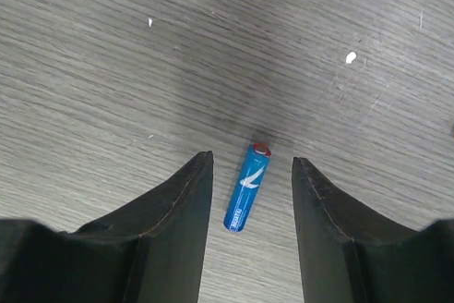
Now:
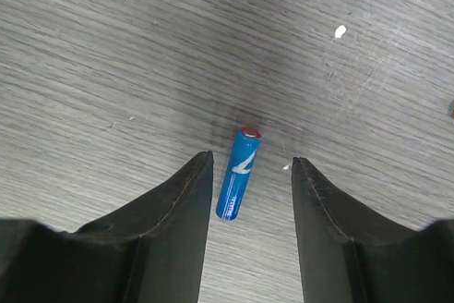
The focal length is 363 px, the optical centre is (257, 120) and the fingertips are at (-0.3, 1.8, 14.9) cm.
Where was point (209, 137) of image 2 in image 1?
[224, 154]
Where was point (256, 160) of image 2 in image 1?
[267, 176]
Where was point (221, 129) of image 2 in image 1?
[235, 147]
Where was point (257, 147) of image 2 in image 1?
[267, 163]
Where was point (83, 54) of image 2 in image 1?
[106, 76]
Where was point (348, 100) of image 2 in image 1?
[357, 121]
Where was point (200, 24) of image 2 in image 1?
[219, 50]
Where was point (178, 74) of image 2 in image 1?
[196, 95]
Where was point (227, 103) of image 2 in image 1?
[243, 124]
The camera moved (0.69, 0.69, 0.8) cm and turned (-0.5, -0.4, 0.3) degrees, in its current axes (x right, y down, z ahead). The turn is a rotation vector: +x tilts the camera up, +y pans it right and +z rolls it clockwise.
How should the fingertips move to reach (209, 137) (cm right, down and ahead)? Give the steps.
Same point in image 1: (224, 154)
Lens distortion: small
Without the rotation = (224, 154) rotated by (0.5, 0.4, -0.3) degrees = (227, 151)
Shift in x = 227 - 209 = 18 px
Pixels from centre = 227 - 257 = -30 px
Depth = (focal length × move right - pixels from centre × move ahead) / shift = (363 × 0.69 - (-30) × 0.8) / 18 = (250.47 - (-24)) / 18 = 274.47 / 18 = 15.2 cm
Right of the camera = (x - centre x) × depth / focal length = (209 - 257) × 15.2 / 363 = -2.0 cm
Down from the camera = (y - centre y) × depth / focal length = (137 - 120) × 15.2 / 363 = 0.7 cm
From the fingertips = (right, down, depth) - fingertips = (-2.0, 0.7, 15.2) - (-0.3, 1.8, 14.9) = (-1.7, -1.1, 0.3) cm
Is that point where the fingertips would close? maybe
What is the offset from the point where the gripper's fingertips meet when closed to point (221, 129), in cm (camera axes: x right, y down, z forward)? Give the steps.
Same point in image 1: (235, 147)
Lens distortion: small
Without the rotation = (235, 147) rotated by (0.5, 0.4, -0.3) degrees = (238, 144)
Shift in x = 238 - 221 = 17 px
Pixels from centre = 238 - 257 = -19 px
Depth = (focal length × move right - pixels from centre × move ahead) / shift = (363 × 0.69 - (-19) × 0.8) / 17 = (250.47 - (-15.2)) / 17 = 265.67 / 17 = 15.6 cm
Right of the camera = (x - centre x) × depth / focal length = (221 - 257) × 15.6 / 363 = -1.5 cm
Down from the camera = (y - centre y) × depth / focal length = (129 - 120) × 15.6 / 363 = 0.4 cm
From the fingertips = (right, down, depth) - fingertips = (-1.5, 0.4, 15.6) - (-0.3, 1.8, 14.9) = (-1.2, -1.4, 0.7) cm
Is that point where the fingertips would close? no
